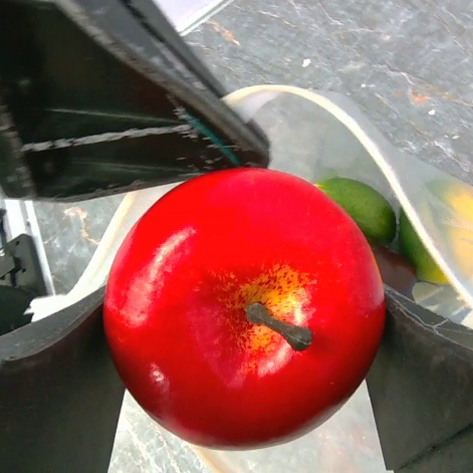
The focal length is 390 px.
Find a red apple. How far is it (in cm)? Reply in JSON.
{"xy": [245, 304], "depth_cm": 9.4}
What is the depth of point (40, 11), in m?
0.088
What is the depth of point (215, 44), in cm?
47.6
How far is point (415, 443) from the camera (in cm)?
9.2
